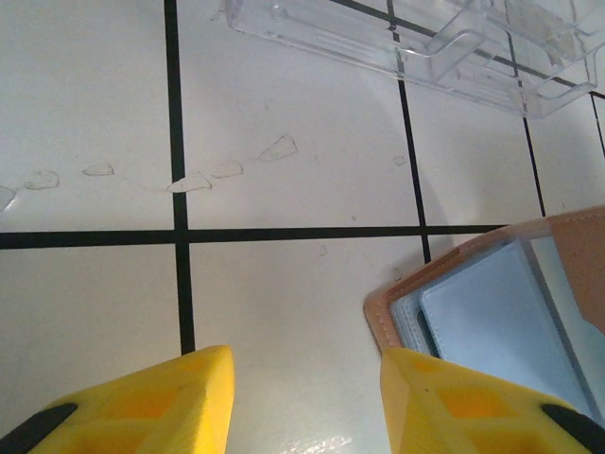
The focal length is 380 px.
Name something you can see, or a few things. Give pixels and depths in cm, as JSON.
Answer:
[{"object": "open card holder", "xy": [501, 312], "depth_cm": 12.2}]

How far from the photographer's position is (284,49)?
0.449ft

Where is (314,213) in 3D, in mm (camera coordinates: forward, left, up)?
(131, -5, 6)

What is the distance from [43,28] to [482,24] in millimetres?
214

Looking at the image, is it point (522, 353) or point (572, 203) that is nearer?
point (522, 353)

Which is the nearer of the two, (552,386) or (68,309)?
(68,309)

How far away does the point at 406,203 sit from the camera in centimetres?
15.5

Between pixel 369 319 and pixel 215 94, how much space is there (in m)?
0.092

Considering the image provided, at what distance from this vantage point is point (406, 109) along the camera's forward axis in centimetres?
16.6

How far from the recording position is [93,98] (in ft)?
0.332

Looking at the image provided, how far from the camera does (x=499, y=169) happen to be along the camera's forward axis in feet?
0.637

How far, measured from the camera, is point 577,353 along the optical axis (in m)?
0.142

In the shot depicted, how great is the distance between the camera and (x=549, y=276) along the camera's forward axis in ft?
0.452

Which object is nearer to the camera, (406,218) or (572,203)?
(406,218)

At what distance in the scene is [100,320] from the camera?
0.093 m

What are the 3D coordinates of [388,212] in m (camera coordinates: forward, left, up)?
(0.149, -0.035, 0.007)

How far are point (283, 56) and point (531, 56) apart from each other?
0.187 m

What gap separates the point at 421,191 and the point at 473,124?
59 millimetres
